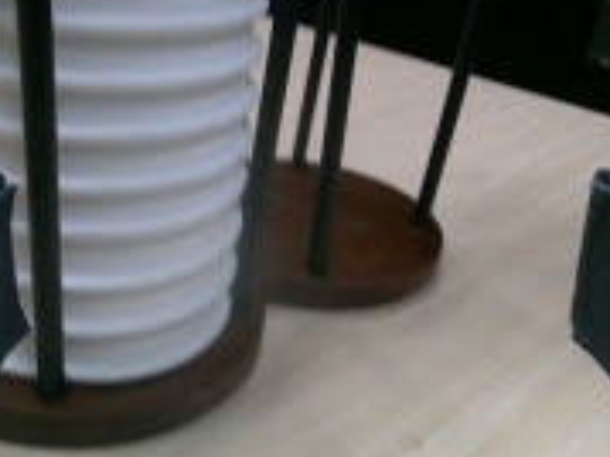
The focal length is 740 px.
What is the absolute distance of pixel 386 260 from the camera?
0.889 feet

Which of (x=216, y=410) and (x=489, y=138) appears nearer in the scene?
(x=216, y=410)

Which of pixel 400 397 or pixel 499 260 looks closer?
pixel 400 397

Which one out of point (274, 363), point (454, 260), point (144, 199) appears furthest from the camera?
point (454, 260)

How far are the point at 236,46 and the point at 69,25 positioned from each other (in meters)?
0.043

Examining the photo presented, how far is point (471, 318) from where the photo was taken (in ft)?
0.869

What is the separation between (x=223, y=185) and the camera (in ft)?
0.610

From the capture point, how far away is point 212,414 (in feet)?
0.658

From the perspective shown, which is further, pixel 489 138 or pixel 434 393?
pixel 489 138

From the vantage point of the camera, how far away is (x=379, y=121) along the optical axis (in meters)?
0.454

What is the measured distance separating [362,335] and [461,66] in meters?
0.105

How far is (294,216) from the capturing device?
0.290m

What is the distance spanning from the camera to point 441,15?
0.849 metres

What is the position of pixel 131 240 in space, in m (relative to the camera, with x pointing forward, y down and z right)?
(0.169, 0.003, -0.040)

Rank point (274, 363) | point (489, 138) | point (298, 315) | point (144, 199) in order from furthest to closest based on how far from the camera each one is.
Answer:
point (489, 138)
point (298, 315)
point (274, 363)
point (144, 199)

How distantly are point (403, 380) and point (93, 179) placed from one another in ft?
0.381

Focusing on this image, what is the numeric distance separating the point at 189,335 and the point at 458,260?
0.142 meters

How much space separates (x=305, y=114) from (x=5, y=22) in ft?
0.633

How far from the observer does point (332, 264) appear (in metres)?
0.262

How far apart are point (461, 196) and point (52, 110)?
258 millimetres

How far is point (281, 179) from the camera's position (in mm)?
319

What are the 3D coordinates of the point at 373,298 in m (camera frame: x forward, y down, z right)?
(0.258, 0.023, 0.022)

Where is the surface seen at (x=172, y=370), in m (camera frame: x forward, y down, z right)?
(0.195, 0.037, -0.035)
